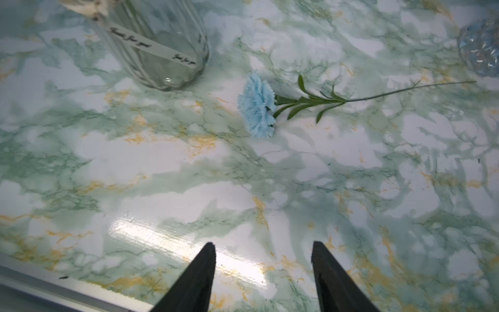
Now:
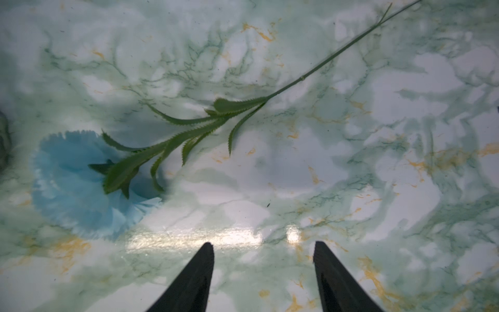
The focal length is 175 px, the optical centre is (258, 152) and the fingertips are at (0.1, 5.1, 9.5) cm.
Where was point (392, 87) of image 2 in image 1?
[415, 123]
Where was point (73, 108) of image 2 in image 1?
[239, 68]
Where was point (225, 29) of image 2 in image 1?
[330, 61]
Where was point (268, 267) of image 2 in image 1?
[318, 207]
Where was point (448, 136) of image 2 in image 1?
[446, 165]
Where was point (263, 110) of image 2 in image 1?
[340, 107]
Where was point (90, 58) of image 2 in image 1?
[258, 49]
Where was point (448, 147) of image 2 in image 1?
[446, 172]
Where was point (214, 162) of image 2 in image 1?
[304, 126]
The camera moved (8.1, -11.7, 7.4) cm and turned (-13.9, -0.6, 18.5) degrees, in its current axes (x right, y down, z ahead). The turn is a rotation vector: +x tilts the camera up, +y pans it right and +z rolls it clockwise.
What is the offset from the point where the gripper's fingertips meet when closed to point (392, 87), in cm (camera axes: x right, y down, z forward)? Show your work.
In image 1: (415, 123)
Lens distortion: small
Without the rotation = (415, 123) rotated by (13.9, 0.6, -18.5) degrees = (410, 20)
Disparity in y = 20 - 87 = -67 px
Pixels from centre = 20 - 152 = -132 px
Depth = (focal length · move down - pixels from centre · move ahead) / disparity = (175 · (-11.7) - (-132) · 7.4) / (-67) = (-2047.5 - (-976.8)) / (-67) = -1070.7 / (-67) = 16.0 cm
Right of the camera ≈ 12.2 cm
Down from the camera ≈ -5.6 cm
From the fingertips = (right, down, depth) - fingertips = (12.2, -5.6, 16.0) - (0.1, 5.1, 9.5) = (12.1, -10.7, 6.5) cm
Between the fingers? no
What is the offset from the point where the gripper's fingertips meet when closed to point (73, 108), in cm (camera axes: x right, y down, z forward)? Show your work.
In image 1: (239, 68)
Lens distortion: small
Without the rotation = (239, 68) rotated by (13.9, 0.6, -18.5) degrees = (201, 21)
Disparity in x = 201 - 73 = 128 px
Pixels from centre = 201 - 258 = -57 px
Depth = (focal length · move right - pixels from centre · move ahead) / disparity = (175 · 8.1 - (-57) · 7.4) / 128 = (1417.5 - (-421.8)) / 128 = 1839.3 / 128 = 14.4 cm
Right of the camera ≈ -15.4 cm
Down from the camera ≈ -3.4 cm
From the fingertips = (right, down, depth) - fingertips = (-15.4, -3.4, 14.4) - (0.1, 5.1, 9.5) = (-15.5, -8.5, 4.9) cm
Between the fingers? no
